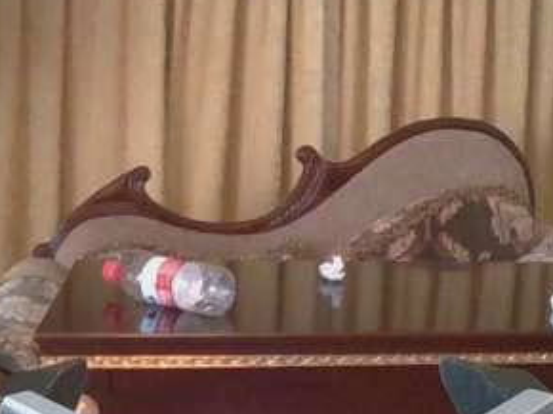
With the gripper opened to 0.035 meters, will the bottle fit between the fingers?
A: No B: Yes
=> A: No
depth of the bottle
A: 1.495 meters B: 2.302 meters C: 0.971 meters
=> C: 0.971 meters
